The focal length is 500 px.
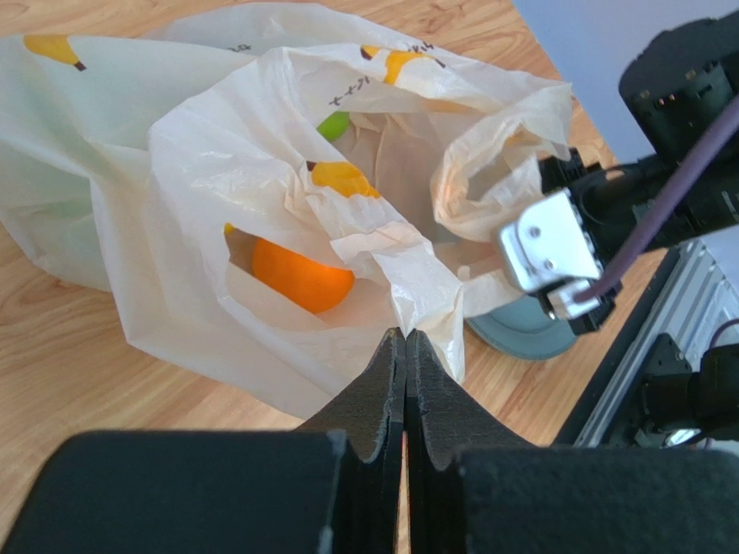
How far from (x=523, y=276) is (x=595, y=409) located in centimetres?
34.8

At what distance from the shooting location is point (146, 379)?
34.4cm

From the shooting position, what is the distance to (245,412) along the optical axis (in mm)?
366

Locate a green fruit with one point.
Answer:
[332, 125]

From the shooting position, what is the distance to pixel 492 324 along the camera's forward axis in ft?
1.558

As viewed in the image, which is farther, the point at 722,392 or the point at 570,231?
the point at 722,392

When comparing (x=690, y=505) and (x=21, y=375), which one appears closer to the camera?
(x=690, y=505)

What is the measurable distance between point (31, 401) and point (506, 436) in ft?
1.081

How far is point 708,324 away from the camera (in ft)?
2.222

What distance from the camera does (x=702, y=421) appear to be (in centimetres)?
48.0

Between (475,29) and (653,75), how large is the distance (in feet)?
1.376

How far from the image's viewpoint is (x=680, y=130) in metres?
0.239

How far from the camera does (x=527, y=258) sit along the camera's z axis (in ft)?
0.870

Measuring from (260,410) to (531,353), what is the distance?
26.6 cm

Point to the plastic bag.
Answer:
(255, 172)

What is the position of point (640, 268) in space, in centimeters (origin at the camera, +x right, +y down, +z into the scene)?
(36.3, -1.1, 64.0)

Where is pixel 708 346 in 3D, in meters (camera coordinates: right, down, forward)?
(0.476, 0.098, 0.659)

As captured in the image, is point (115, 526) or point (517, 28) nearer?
point (115, 526)

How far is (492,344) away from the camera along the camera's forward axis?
18.23 inches
